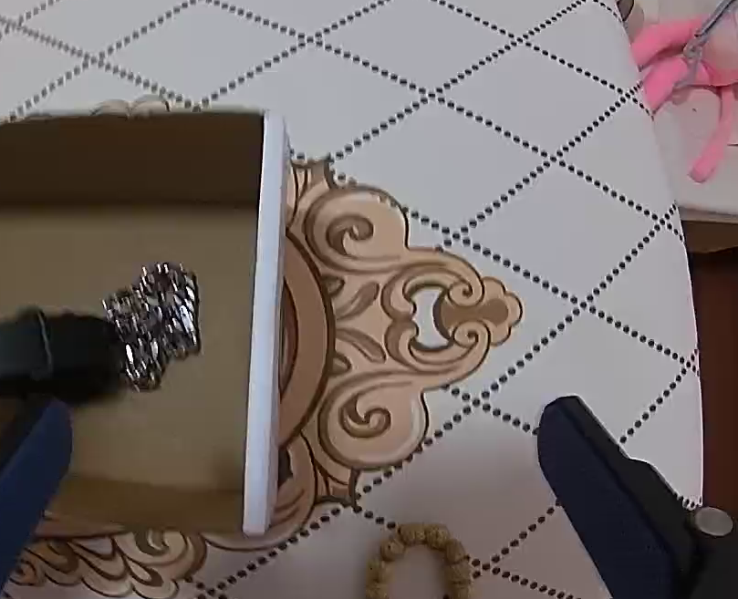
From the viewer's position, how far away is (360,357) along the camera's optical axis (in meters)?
0.214

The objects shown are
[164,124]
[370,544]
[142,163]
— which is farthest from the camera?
[370,544]

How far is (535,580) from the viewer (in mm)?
203

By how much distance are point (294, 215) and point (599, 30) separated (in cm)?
19.7

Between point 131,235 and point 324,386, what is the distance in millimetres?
97

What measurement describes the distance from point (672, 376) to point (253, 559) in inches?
7.53

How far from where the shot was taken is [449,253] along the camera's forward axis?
22.7cm

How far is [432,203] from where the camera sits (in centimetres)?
23.1

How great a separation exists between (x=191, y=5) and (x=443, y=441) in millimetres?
232

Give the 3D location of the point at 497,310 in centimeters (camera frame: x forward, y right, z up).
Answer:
(22.4, 5.2, -0.5)

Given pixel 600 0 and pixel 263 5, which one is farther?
pixel 600 0

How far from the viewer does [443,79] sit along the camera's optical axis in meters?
0.244

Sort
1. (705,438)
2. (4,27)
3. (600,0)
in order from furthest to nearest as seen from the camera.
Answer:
1. (705,438)
2. (600,0)
3. (4,27)

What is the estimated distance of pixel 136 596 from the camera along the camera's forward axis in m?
0.184

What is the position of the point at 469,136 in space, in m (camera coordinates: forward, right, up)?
(0.239, 0.045, 0.071)

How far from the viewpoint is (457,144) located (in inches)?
9.36

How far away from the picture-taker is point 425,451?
210mm

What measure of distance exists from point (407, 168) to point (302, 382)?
0.099m

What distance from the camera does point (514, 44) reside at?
254 mm

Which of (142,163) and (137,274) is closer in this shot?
(142,163)

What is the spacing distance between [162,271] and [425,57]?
153 mm

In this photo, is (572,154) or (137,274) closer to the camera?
(137,274)

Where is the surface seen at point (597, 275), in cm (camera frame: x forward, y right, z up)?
(23.2, 10.1, 0.8)
